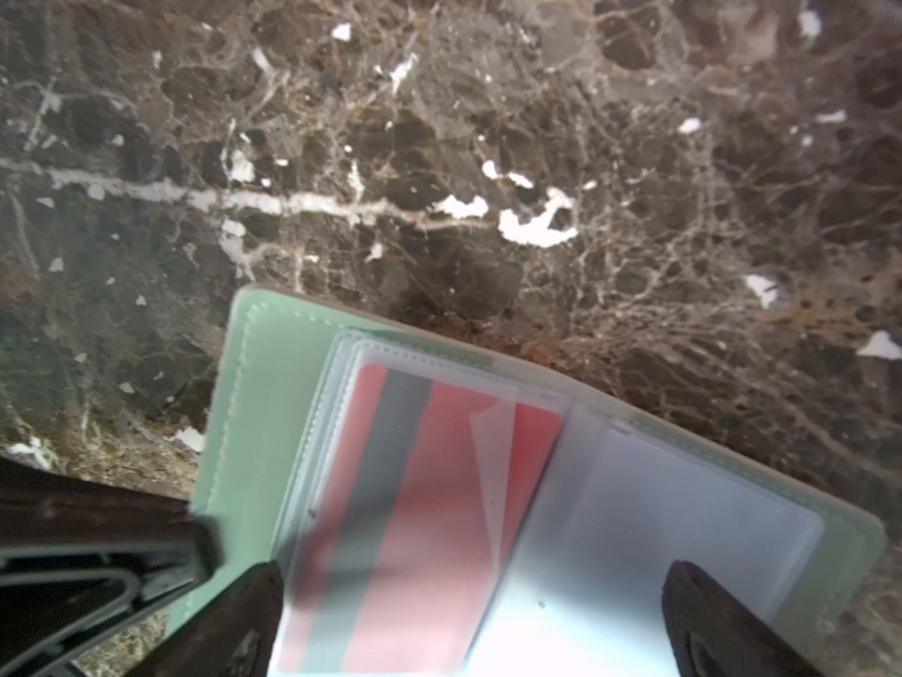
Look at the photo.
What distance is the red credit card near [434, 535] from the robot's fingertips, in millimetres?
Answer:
13 millimetres
